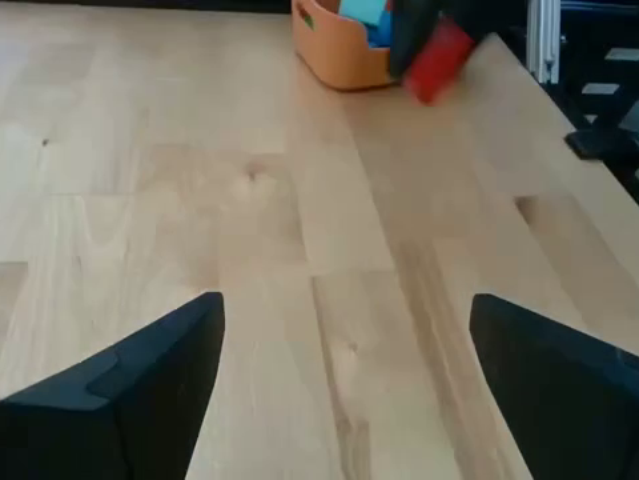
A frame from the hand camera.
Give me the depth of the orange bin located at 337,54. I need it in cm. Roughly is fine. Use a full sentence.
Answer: Relative to the camera, the orange bin located at 337,54 sits at a depth of 31 centimetres.
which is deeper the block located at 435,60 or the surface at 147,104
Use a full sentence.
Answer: Of the block located at 435,60 and the surface at 147,104, the more distant from the viewpoint is the surface at 147,104.
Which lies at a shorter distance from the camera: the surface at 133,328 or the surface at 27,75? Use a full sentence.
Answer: Between the surface at 27,75 and the surface at 133,328, the nearer to the camera turns out to be the surface at 133,328.
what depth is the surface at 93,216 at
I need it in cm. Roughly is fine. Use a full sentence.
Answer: The surface at 93,216 is at a depth of 23 centimetres.
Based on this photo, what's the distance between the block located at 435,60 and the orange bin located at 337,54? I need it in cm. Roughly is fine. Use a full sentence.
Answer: The block located at 435,60 and the orange bin located at 337,54 are 12 centimetres apart.
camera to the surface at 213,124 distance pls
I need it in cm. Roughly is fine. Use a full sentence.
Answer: In this image, the depth of the surface at 213,124 is roughly 30 centimetres.
